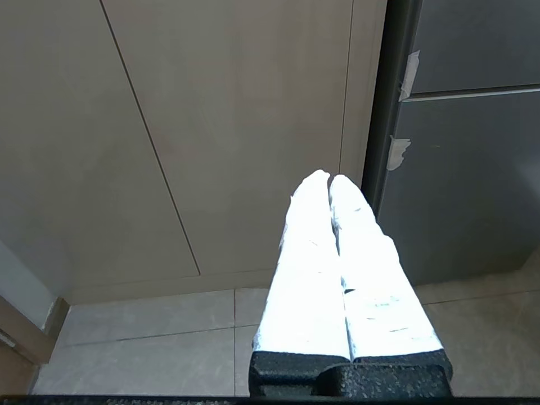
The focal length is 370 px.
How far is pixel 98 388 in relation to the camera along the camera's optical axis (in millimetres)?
1178

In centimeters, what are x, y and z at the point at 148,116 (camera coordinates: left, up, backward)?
(27.6, 19.8, -86.7)

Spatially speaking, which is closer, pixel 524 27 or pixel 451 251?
pixel 524 27

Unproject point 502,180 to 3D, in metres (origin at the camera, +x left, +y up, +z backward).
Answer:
(-0.640, 0.061, -0.966)

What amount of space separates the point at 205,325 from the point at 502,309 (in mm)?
1067

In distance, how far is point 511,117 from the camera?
81.9 cm

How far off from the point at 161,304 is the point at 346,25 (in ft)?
3.77

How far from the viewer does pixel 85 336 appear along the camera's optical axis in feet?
4.42

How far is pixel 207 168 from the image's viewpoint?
99.4 centimetres

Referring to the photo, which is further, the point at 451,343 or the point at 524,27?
the point at 451,343

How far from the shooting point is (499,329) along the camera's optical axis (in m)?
1.20

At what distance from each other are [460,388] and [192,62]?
1.19 m

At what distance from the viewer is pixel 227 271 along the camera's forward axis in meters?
1.35

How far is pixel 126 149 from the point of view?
0.93 meters

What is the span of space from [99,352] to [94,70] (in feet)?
3.17

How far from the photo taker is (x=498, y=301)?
1275mm

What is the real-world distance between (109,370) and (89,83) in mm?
935

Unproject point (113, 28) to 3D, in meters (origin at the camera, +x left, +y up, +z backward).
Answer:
(0.297, 0.333, -0.726)

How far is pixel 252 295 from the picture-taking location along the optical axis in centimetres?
139.9

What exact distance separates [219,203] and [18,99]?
20.55 inches

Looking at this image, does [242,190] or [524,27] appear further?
[242,190]
